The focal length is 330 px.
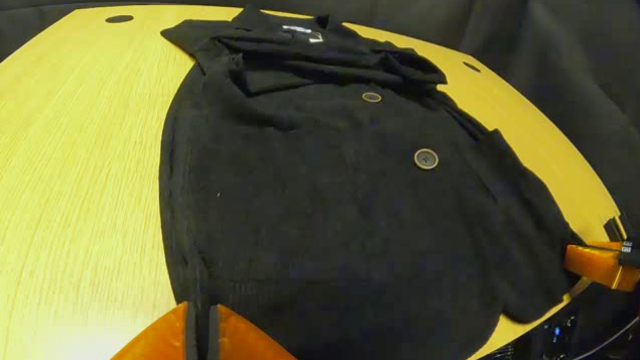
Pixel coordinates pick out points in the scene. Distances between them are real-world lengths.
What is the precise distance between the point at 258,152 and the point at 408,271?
0.146 metres

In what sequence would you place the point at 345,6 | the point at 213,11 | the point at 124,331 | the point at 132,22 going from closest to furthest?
the point at 124,331 < the point at 132,22 < the point at 213,11 < the point at 345,6

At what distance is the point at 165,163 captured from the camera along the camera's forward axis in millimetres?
200

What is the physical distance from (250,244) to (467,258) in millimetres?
161

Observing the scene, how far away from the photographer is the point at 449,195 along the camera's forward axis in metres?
0.260

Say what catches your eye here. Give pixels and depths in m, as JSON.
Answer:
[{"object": "black knitted button-front garment", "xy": [360, 214], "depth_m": 0.220}, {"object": "pale yellow wood-grain table", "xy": [17, 214], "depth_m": 0.130}, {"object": "buttons", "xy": [425, 158], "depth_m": 0.289}]

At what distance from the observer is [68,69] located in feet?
0.866

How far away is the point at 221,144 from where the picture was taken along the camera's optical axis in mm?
233

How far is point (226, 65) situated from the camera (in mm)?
278

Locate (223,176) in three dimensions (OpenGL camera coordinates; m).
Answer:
(-0.066, 0.002, -0.212)

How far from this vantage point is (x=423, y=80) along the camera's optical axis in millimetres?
383

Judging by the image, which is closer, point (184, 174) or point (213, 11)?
point (184, 174)

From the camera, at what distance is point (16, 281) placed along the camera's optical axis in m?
0.104

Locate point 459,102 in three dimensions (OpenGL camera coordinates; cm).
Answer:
(24.1, 13.7, -48.2)

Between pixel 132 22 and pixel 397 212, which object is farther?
pixel 132 22

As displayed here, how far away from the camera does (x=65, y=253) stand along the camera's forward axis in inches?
5.11

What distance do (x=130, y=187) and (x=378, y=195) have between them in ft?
0.579

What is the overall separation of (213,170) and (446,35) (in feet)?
2.849
